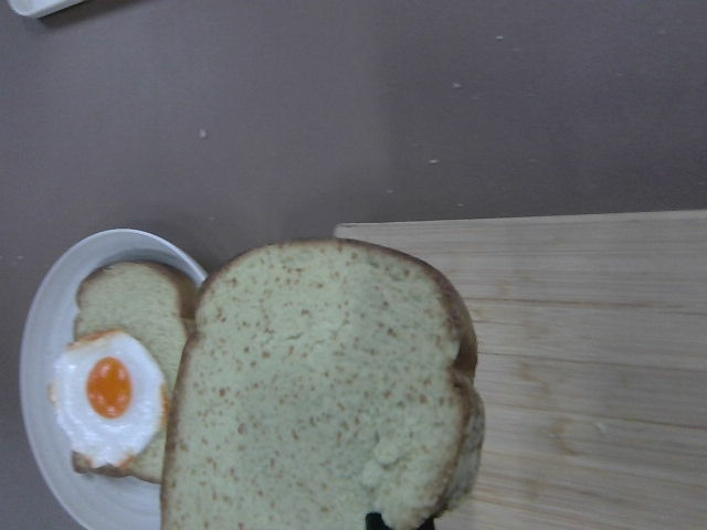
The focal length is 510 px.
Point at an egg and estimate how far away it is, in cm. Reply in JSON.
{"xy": [108, 394], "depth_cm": 32.0}
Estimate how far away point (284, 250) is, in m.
0.157
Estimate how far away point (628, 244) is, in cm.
21.7
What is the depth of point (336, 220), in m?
0.311
